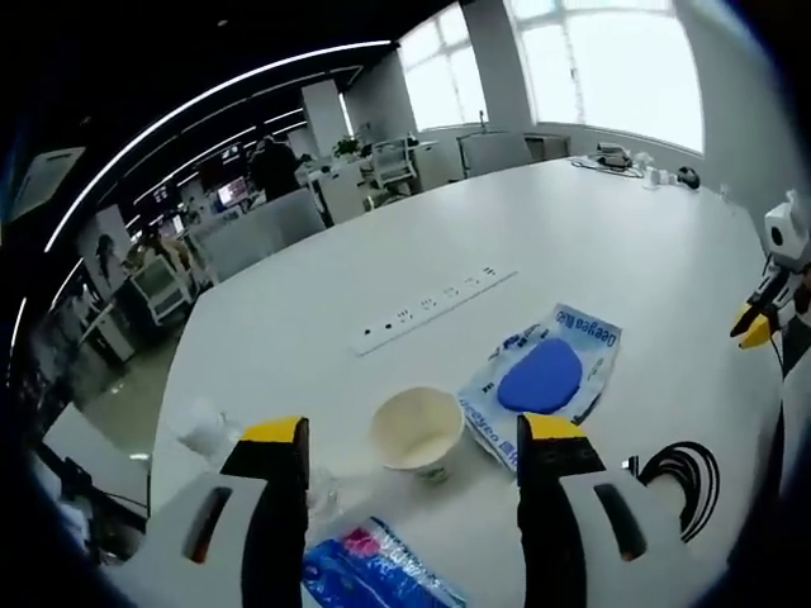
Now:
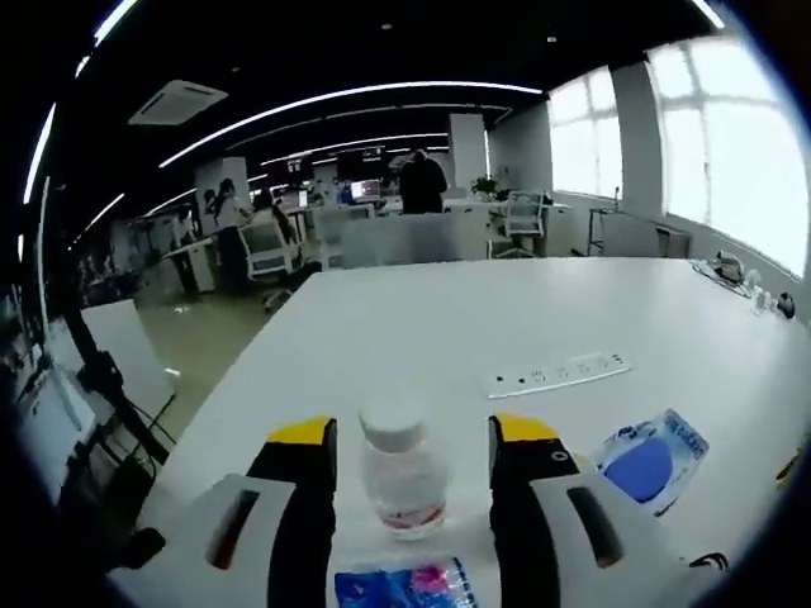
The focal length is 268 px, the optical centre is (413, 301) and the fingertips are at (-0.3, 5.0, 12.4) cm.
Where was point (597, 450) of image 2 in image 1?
[482, 370]
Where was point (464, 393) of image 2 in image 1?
[342, 359]
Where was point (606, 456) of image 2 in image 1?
[494, 374]
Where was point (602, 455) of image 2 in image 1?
[489, 374]
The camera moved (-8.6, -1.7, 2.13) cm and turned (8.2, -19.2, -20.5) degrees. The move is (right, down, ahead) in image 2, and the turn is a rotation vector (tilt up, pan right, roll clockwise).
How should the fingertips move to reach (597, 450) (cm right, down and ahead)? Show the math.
Match in image 1: (482, 370)
Lens distortion: too large to triangulate
Depth ≈ 21.5 cm
Right of the camera ≈ 20.9 cm
Down from the camera ≈ 16.9 cm
Offset = (right, down, depth) - fingertips = (20.9, 16.9, 21.5) - (-0.3, 5.0, 12.4) = (21.2, 11.9, 9.1) cm
If I closed now, would that point be between the fingertips? no
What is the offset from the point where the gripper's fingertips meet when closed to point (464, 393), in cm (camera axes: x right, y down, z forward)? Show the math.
Match in image 1: (342, 359)
Lens distortion: too large to triangulate
Depth ≈ 35.2 cm
Right of the camera ≈ 7.1 cm
Down from the camera ≈ 12.7 cm
Offset = (right, down, depth) - fingertips = (7.1, 12.7, 35.2) - (-0.3, 5.0, 12.4) = (7.4, 7.7, 22.8) cm
If I closed now, would that point be between the fingertips? no
